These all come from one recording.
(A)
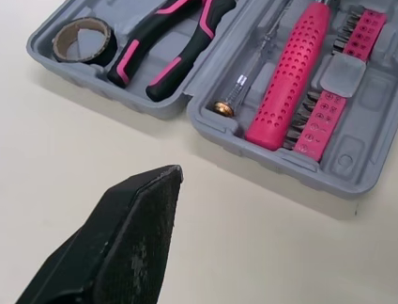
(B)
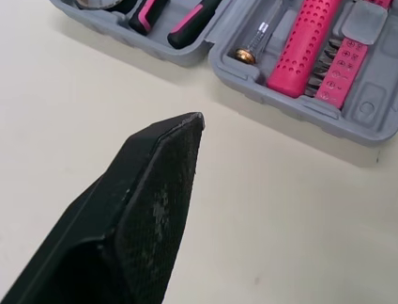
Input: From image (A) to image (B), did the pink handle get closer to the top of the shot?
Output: yes
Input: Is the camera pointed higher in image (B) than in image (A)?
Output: no
